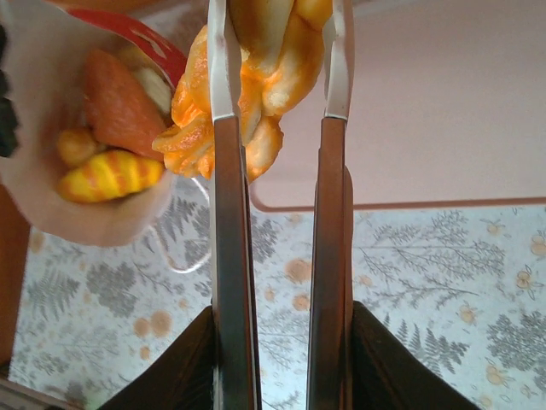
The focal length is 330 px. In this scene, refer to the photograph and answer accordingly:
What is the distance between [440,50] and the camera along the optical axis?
1.255 ft

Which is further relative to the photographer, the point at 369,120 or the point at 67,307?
the point at 67,307

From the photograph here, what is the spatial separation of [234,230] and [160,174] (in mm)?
363

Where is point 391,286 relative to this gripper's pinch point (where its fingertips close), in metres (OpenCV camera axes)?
(0.129, 0.056, 0.277)

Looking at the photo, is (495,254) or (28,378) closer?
(495,254)

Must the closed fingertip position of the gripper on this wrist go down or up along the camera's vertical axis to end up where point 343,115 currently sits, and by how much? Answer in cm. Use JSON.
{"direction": "up", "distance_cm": 5.8}

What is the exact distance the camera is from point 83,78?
378 mm

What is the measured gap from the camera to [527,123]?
1.102ft

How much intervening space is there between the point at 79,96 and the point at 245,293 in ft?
1.33

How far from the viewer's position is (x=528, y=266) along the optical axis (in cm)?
32.1

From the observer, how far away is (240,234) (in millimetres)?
84

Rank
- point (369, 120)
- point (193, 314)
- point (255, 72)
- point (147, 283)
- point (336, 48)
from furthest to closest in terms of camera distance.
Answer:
point (147, 283)
point (193, 314)
point (369, 120)
point (255, 72)
point (336, 48)

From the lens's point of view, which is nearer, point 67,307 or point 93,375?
point 93,375

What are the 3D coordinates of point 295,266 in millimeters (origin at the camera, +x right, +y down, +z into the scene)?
(27, 75, 425)

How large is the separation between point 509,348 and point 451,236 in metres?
0.12

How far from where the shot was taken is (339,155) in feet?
0.29

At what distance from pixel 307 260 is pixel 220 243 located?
1.132 feet

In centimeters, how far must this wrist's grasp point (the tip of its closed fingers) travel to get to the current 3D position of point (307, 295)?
32.8

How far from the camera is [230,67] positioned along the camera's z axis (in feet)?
0.33

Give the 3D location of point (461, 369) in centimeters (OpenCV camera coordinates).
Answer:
(19.0, 16.3, 33.3)

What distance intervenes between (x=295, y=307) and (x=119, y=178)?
26.2cm

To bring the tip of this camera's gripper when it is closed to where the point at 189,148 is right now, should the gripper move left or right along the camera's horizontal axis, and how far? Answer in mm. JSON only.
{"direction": "left", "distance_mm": 44}

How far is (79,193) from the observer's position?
375 mm

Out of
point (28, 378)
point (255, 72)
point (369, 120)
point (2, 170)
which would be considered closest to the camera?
point (255, 72)

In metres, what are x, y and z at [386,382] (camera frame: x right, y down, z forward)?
(0.019, 0.030, 0.056)

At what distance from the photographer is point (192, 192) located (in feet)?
1.69

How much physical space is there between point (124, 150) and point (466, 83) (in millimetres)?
398
